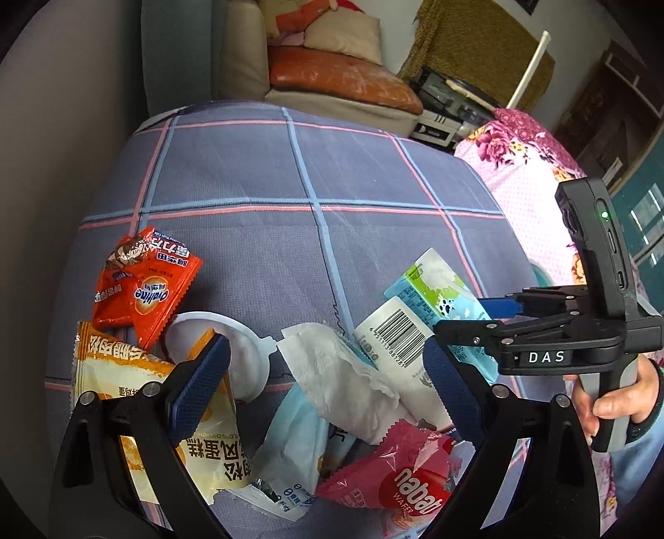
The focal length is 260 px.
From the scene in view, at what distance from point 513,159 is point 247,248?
0.691m

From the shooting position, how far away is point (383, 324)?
0.517 feet

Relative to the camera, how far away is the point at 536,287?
16.4cm

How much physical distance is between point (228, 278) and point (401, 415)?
0.512 ft

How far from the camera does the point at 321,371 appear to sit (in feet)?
0.392

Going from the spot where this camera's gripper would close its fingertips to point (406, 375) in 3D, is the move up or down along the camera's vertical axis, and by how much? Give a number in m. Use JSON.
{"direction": "down", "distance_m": 0.031}

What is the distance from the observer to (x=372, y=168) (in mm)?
300

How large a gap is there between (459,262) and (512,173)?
0.487 metres

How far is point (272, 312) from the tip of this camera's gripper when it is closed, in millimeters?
63

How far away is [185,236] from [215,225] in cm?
2.8

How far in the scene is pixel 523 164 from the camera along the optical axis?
0.470m

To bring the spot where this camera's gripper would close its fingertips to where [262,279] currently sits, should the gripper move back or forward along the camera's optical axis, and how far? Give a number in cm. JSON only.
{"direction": "forward", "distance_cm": 6.1}

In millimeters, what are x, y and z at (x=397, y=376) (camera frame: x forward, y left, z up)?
(145, -45, -67)

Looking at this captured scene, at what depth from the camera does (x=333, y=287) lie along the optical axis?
20.4cm

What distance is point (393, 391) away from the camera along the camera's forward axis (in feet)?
0.446

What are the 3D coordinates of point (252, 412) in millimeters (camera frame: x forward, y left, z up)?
(142, 46, -92)

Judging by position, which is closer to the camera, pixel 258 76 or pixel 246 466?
pixel 246 466

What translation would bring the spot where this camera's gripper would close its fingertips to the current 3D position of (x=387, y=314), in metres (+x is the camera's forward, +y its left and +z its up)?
(0.028, -0.041, 0.006)

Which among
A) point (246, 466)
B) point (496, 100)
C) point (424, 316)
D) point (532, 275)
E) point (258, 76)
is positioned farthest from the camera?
point (496, 100)

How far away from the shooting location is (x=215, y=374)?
91 mm

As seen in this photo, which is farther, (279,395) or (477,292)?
(477,292)

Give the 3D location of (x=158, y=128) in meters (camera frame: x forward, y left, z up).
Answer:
(0.251, 0.225, 0.191)

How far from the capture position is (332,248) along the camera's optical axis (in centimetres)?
22.1

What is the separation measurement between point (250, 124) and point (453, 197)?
0.982 feet

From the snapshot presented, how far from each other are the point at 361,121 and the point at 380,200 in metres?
0.768

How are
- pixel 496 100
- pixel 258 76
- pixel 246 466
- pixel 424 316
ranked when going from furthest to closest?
1. pixel 496 100
2. pixel 258 76
3. pixel 424 316
4. pixel 246 466

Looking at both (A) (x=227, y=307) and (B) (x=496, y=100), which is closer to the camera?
(A) (x=227, y=307)
